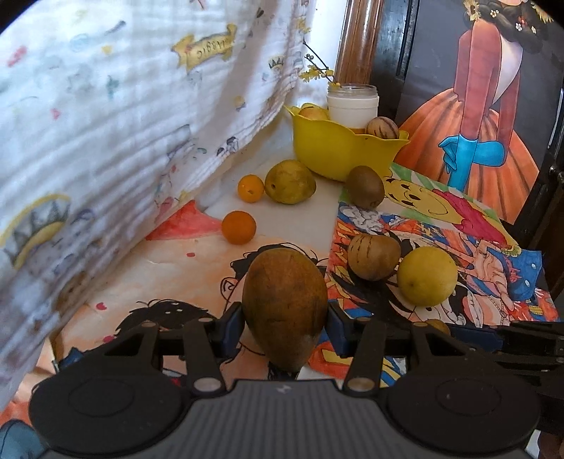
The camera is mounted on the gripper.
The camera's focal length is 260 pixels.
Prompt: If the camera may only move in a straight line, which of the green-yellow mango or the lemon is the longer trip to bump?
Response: the green-yellow mango

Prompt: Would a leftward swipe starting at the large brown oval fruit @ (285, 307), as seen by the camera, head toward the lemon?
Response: no

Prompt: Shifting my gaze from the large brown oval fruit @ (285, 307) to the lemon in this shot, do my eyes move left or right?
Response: right

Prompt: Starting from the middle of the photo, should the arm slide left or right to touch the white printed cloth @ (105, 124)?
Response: left

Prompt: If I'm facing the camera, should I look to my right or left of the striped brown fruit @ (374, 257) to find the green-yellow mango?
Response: right

